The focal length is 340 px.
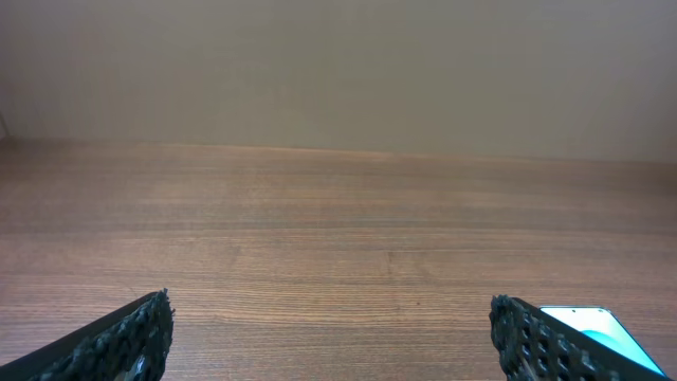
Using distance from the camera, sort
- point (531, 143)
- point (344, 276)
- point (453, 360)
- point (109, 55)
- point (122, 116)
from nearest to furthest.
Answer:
point (453, 360), point (344, 276), point (109, 55), point (122, 116), point (531, 143)

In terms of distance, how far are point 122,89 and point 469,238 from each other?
58.9 cm

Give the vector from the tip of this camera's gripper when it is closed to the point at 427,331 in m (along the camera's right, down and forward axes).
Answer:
(0.079, 0.089, 0.205)

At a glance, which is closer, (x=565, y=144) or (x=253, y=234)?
(x=253, y=234)

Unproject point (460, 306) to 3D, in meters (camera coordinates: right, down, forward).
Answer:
(0.116, 0.110, 0.327)

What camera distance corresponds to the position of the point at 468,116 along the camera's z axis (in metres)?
0.61

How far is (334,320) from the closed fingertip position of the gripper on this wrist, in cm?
22.5

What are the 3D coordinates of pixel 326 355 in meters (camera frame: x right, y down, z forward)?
(-0.010, 0.131, 0.275)

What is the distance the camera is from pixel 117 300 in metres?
0.31

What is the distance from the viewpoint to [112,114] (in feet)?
1.94

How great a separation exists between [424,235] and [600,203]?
0.31 meters

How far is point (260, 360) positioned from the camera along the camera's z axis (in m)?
0.27

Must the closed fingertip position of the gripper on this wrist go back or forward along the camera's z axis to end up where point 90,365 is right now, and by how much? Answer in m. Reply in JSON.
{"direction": "back", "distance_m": 0.030}

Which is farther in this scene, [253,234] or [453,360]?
[253,234]

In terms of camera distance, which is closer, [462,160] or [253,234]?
[253,234]

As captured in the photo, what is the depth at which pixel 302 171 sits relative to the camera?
552 mm

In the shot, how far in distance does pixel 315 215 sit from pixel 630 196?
1.662ft

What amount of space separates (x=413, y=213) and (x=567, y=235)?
0.652 ft

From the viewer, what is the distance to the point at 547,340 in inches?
2.96

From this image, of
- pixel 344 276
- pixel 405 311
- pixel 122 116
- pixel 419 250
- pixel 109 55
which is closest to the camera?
pixel 405 311

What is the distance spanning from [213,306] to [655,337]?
402mm

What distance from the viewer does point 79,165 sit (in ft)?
1.74

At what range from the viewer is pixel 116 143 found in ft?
2.00

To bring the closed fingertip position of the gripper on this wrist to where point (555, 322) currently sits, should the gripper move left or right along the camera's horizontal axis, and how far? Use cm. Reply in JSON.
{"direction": "right", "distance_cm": 5.0}

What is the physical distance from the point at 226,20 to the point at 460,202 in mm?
444

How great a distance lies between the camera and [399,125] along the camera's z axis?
0.61m

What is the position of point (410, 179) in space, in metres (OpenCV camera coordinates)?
(0.115, -0.020, 0.550)
